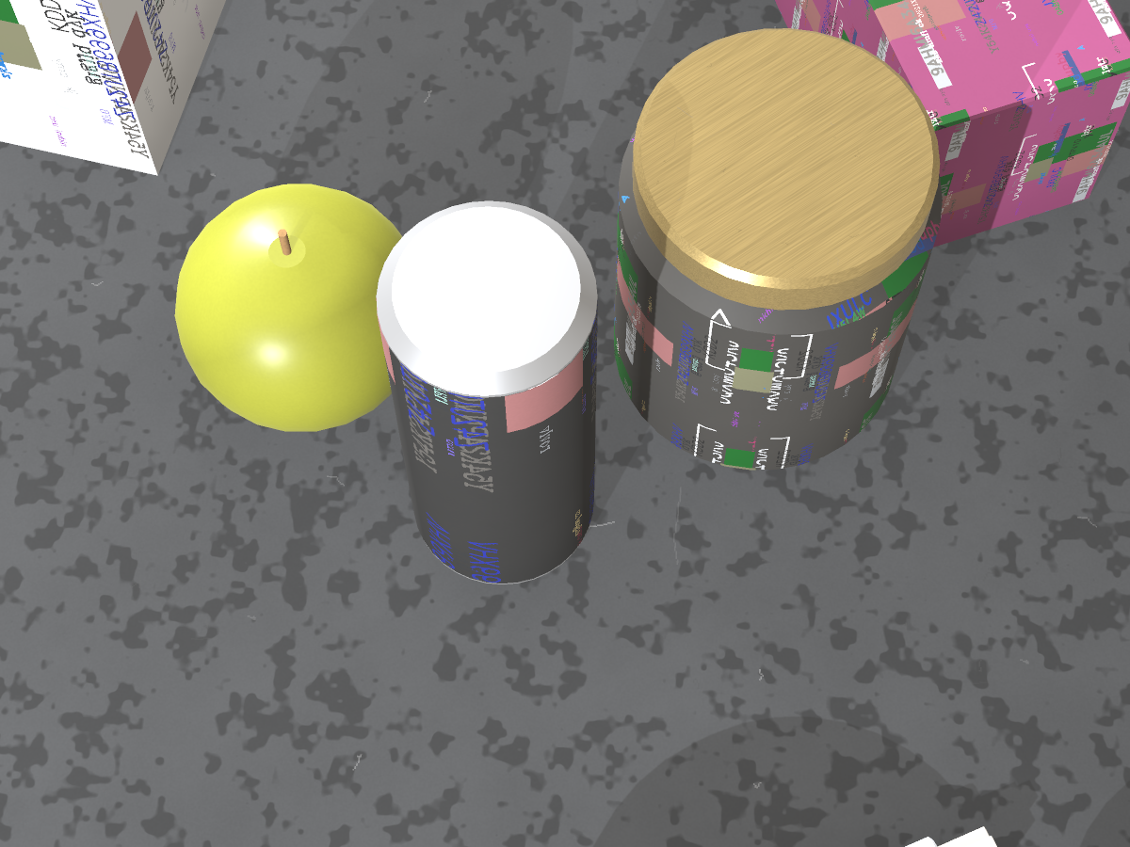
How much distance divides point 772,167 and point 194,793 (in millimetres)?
235

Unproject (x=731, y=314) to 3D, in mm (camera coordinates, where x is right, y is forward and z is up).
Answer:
(43, 539, 28)

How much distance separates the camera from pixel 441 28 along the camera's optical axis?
2.271ft

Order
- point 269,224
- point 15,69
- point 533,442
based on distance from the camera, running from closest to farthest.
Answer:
1. point 533,442
2. point 269,224
3. point 15,69

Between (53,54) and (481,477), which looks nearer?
(481,477)

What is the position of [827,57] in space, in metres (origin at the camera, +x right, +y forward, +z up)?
(0.069, 0.551, 0.096)

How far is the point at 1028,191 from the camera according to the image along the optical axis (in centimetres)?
64.3

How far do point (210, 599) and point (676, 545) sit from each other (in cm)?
13.7

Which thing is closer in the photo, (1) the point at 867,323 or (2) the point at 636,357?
(1) the point at 867,323

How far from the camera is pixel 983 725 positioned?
591mm

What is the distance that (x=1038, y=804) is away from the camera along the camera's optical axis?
1.908 ft

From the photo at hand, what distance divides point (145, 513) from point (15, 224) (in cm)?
11.0

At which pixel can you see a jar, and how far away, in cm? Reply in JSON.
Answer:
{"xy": [771, 246], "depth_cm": 52.7}

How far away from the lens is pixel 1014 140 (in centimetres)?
61.0

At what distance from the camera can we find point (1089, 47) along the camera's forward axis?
0.599 meters

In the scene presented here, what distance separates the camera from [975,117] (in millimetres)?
590

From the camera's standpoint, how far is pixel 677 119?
0.543 meters

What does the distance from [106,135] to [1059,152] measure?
0.957 ft
